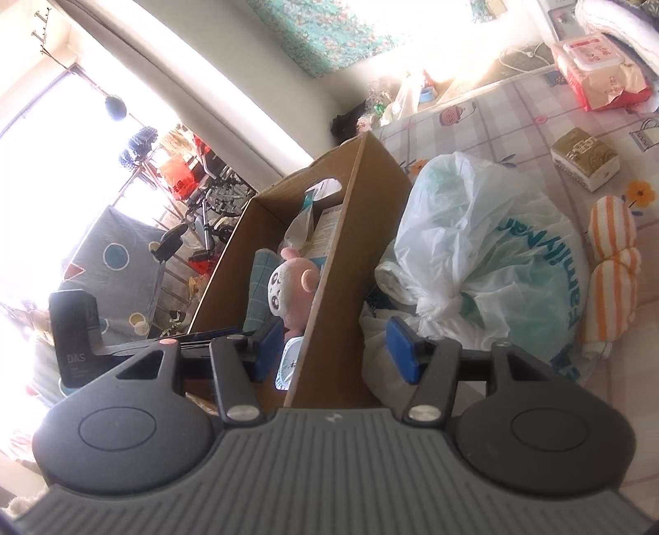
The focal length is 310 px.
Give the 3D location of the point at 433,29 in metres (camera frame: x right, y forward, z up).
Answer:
(0.563, 1.340, 1.255)

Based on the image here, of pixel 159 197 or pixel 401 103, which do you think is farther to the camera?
pixel 159 197

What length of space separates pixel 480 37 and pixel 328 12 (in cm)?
88.3

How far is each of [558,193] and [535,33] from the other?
1.67m

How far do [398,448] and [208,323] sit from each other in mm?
485

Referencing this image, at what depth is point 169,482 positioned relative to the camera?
0.04 meters

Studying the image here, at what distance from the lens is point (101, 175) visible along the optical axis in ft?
6.86

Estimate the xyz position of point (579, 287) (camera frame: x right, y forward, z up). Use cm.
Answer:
(18.9, 18.1, -2.8)

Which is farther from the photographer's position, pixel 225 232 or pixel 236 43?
pixel 225 232

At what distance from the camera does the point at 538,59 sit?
110.2 cm

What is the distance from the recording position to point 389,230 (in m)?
0.39

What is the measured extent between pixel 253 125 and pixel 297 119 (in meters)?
0.25

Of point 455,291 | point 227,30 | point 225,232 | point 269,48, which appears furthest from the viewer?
point 225,232

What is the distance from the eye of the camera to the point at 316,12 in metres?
1.40

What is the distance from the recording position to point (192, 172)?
2.08 metres

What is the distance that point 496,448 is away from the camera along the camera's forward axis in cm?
4.3

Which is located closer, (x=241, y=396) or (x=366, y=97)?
(x=241, y=396)

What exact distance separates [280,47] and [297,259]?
1.83 meters

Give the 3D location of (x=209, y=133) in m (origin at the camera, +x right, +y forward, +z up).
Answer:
(-0.711, 1.572, 0.679)

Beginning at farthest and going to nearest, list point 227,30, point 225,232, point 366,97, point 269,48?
1. point 225,232
2. point 366,97
3. point 269,48
4. point 227,30

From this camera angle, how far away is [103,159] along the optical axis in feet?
6.87

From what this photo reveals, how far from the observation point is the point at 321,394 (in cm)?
25.0

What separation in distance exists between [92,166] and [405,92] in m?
2.57
